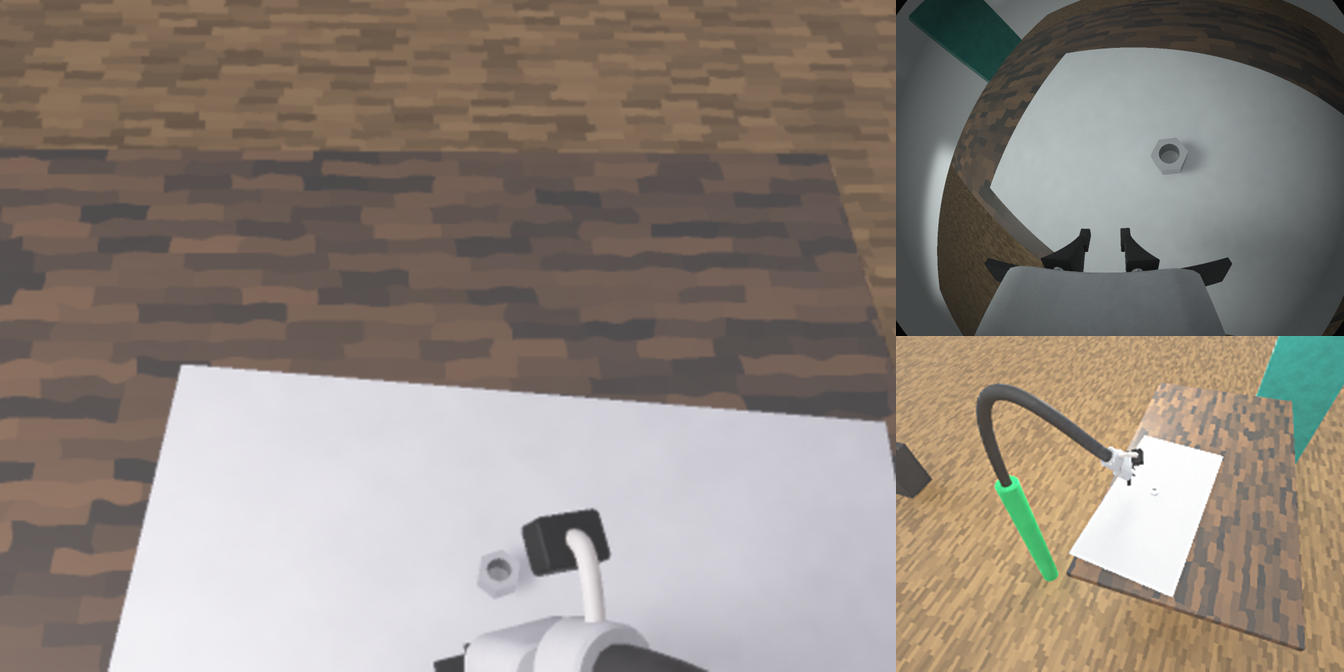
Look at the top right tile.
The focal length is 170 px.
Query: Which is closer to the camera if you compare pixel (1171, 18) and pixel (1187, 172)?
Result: pixel (1187, 172)
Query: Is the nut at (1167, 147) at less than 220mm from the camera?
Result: Yes
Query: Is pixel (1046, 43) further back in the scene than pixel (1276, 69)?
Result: Yes
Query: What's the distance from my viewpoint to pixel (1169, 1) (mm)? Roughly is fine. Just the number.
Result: 288
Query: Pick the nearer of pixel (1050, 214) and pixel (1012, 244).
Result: pixel (1050, 214)
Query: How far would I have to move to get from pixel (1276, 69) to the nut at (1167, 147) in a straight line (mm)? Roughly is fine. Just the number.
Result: 243
